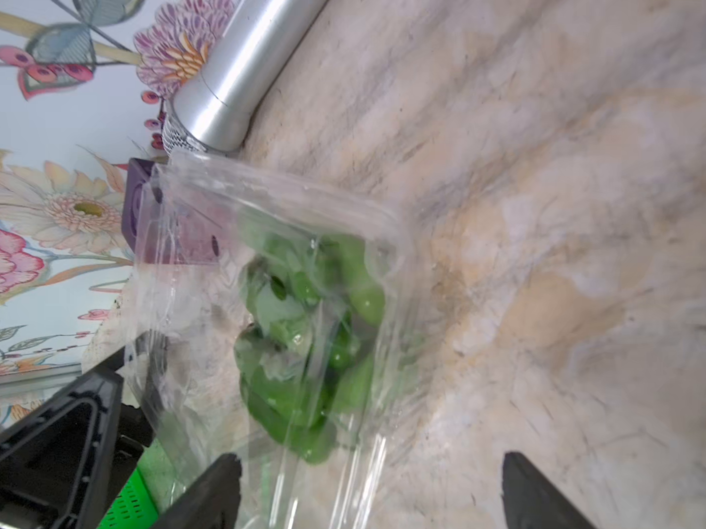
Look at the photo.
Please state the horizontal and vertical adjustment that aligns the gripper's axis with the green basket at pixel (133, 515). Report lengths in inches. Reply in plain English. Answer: Move 9.9 in left and 10.6 in down.
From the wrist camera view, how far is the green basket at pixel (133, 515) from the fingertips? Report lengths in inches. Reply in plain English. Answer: 15.7 in from the fingertips.
